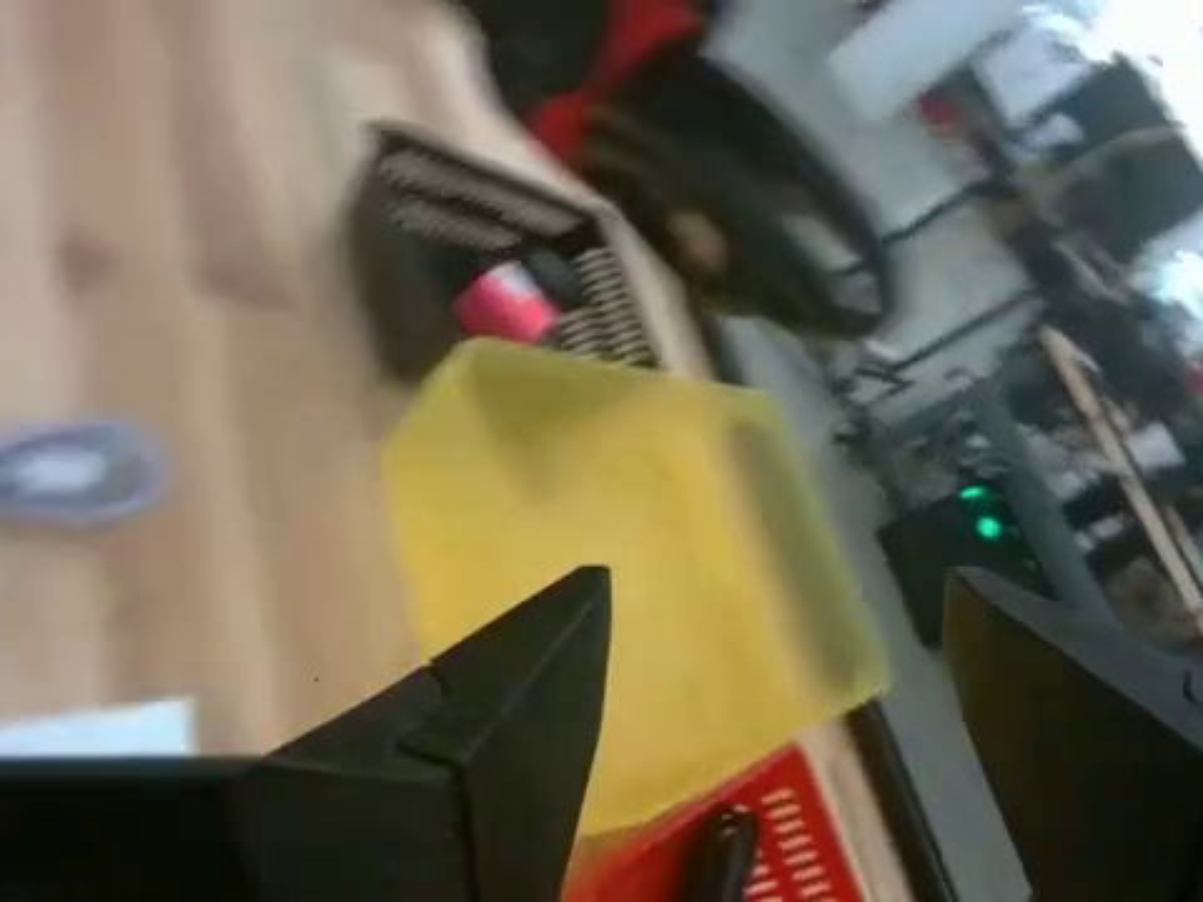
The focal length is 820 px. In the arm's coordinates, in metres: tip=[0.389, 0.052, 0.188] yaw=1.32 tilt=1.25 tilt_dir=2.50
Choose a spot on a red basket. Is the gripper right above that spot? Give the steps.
Red basket: pixel (788, 855)
Where the gripper would land: (143, 856)
Gap right in the picture ≈ 0.250 m
Gap up in the picture ≈ 0.044 m
Picture right, in the arm's axes = (cos(yaw), sin(yaw)) = (cos(1.32), sin(1.32)) = (0.248, 0.969)
Picture up, in the arm's axes = (-sin(yaw), cos(yaw)) = (-0.969, 0.248)
Move = gap right × picture right + gap up × picture up = 0.250 × (0.248, 0.969) + 0.044 × (-0.969, 0.248) = (0.019, 0.253) m
New position = tip + move = (0.389, 0.052) + (0.019, 0.253) = (0.408, 0.305) m
Length of the move = √(0.019² + 0.253²) = 0.254 m
Lined up (within 0.02 m)? 0.254 ≥ 0.02, so no
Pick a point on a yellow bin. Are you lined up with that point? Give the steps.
Yellow bin: pixel (570, 462)
Where the gripper would land: (143, 856)
Gap right in the picture ≈ 0.124 m
Gap up in the picture ≈ 0.220 m
Picture right, in the arm's axes = (cos(yaw), sin(yaw)) = (cos(1.32), sin(1.32)) = (0.248, 0.969)
Picture up, in the arm's axes = (-sin(yaw), cos(yaw)) = (-0.969, 0.248)
Move = gap right × picture right + gap up × picture up = 0.124 × (0.248, 0.969) + 0.220 × (-0.969, 0.248) = (-0.182, 0.175) m
New position = tip + move = (0.389, 0.052) + (-0.182, 0.175) = (0.207, 0.227) m
Length of the move = √((-0.182)² + 0.175²) = 0.252 m
Lined up (within 0.02 m)? 0.252 ≥ 0.02, so no
